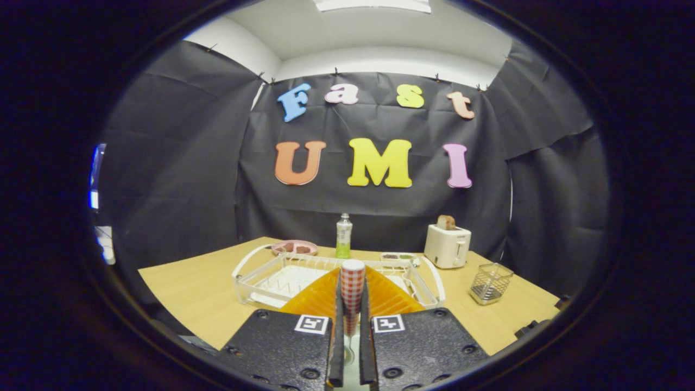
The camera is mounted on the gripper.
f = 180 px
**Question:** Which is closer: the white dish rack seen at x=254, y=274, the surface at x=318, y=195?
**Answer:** white dish rack seen at x=254, y=274

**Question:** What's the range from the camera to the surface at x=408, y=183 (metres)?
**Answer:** 0.911

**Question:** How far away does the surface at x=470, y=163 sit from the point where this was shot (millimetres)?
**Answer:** 850

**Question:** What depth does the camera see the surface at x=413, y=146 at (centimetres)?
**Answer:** 91.6

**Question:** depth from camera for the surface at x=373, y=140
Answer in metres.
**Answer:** 0.937

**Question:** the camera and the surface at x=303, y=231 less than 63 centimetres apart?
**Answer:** No

